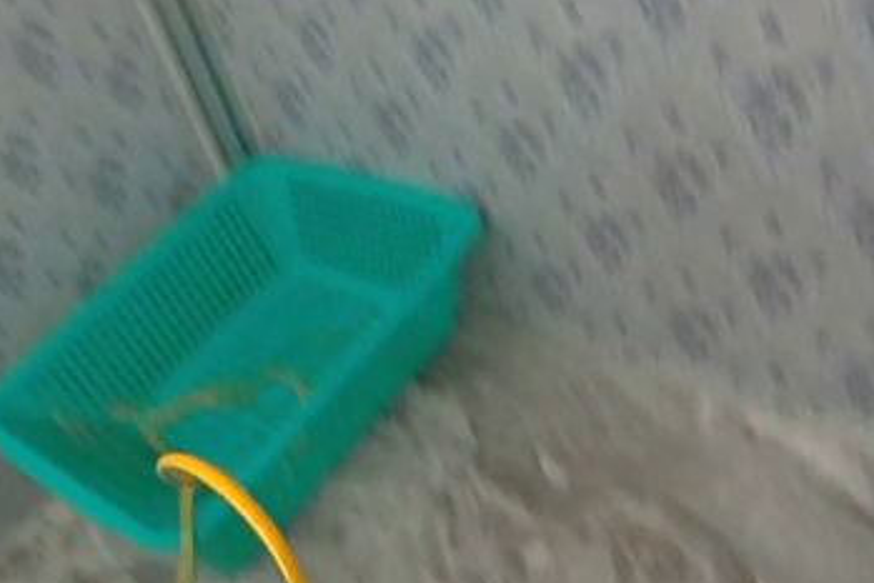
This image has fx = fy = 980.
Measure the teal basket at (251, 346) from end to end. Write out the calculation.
Actual size ≈ 35.1 cm
Opposite edges: (83, 508), (424, 191)
Size in pixels = √((424 - 83)² + (508 - 191)²) = 466 px
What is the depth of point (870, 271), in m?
0.545
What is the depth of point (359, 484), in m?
0.720
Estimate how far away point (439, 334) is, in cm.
76.7
